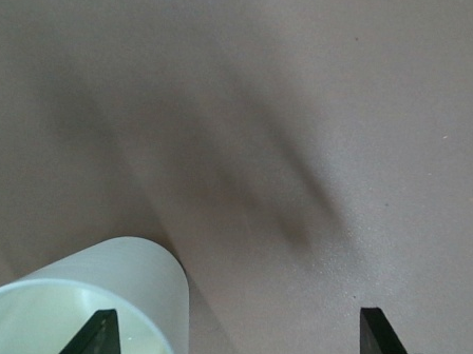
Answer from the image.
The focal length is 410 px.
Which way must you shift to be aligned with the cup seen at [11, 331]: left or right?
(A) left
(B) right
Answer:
A
